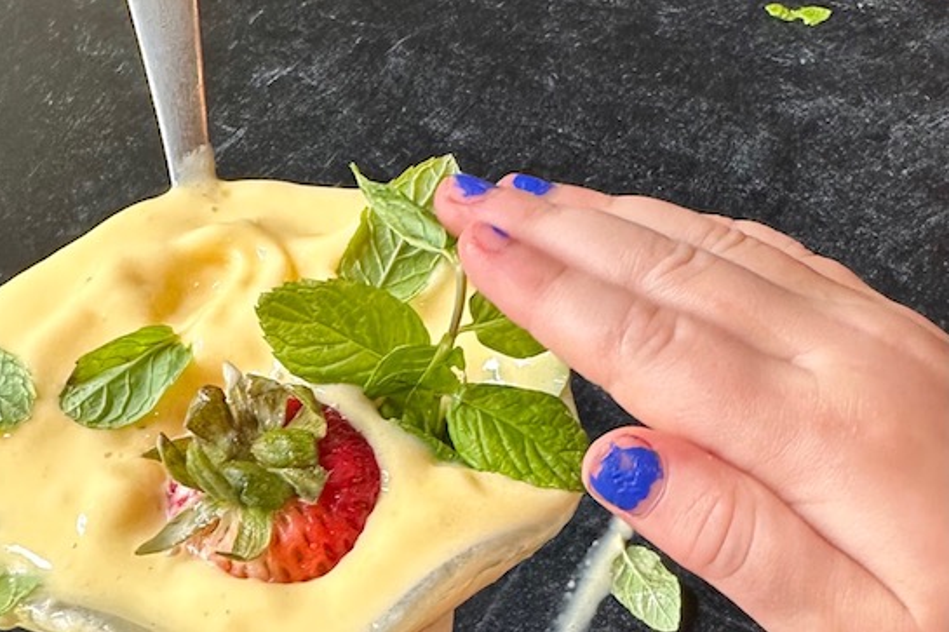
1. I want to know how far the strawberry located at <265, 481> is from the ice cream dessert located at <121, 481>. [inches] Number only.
1.2
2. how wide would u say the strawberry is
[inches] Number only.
1.4
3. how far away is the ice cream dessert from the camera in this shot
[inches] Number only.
14.0
